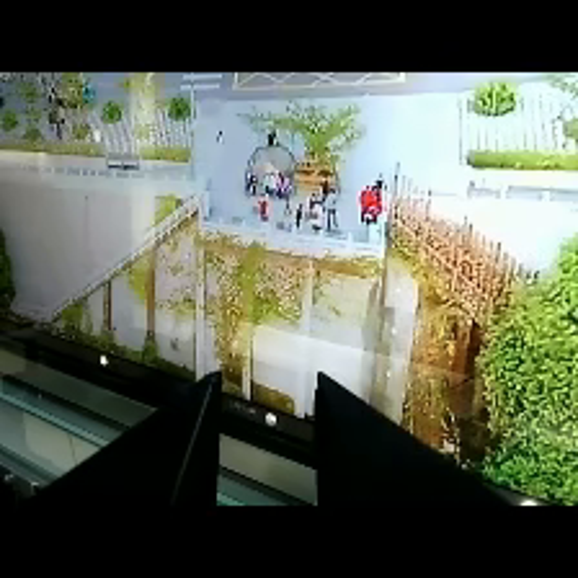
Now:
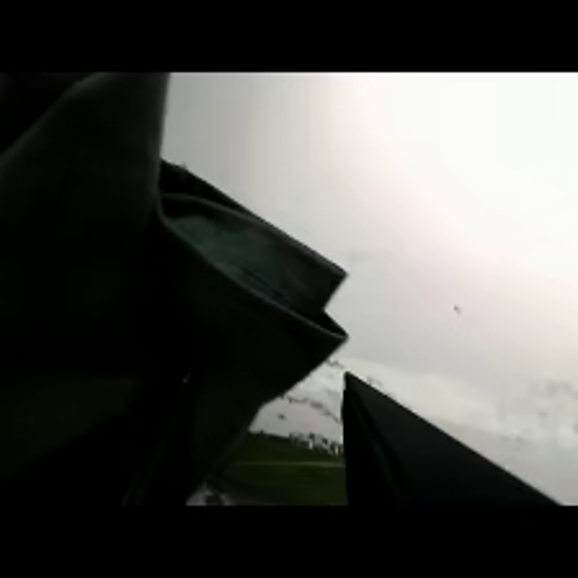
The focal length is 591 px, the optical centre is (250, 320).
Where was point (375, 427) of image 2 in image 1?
on the gripper
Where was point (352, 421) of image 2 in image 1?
on the gripper
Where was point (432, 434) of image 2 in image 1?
on the gripper
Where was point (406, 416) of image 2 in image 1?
on the gripper
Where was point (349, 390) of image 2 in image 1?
on the gripper
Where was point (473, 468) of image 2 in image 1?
on the gripper
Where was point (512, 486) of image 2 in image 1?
on the gripper
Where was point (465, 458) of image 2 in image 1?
on the gripper
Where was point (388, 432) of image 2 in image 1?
on the gripper
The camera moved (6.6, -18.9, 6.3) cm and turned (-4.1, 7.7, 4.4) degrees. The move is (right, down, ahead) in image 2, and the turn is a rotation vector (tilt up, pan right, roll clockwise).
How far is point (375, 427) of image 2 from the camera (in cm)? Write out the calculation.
Match in image 1: it moves with the camera, so can't triangulate
Depth: about 13.0 cm
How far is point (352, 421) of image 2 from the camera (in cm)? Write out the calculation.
Match in image 1: it moves with the camera, so can't triangulate
Depth: about 14.9 cm
